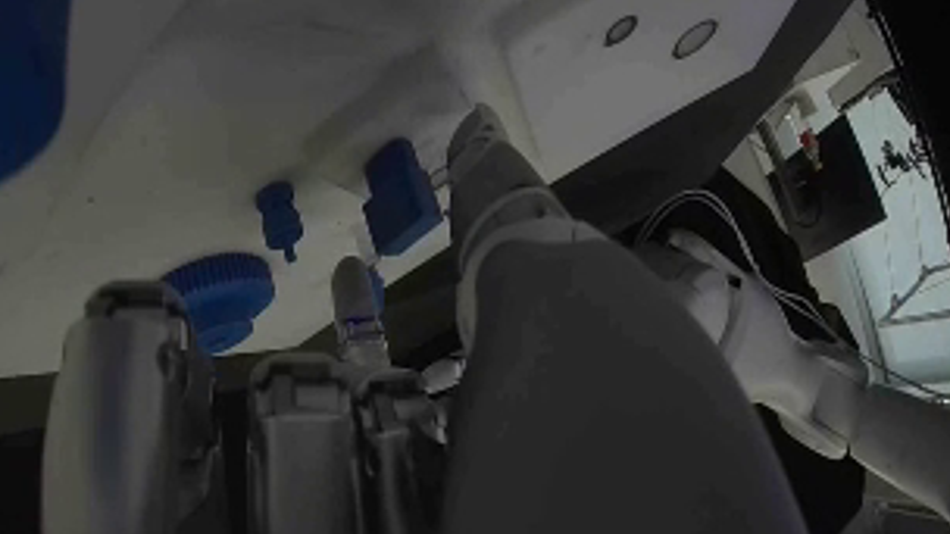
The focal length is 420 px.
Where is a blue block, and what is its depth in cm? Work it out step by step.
Position in the image: (401, 204)
Opposite edges: (365, 207), (430, 186)
Span in the image = √((430 − 365)² + (207 − 186)²) = 68 px
True span ≈ 2.2 cm
Depth = focal length × true span / span in the image = 420 × 2.2 / 68 = 13.6 cm
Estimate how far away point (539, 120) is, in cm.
16.8
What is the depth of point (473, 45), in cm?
11.8
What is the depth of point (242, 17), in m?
0.073
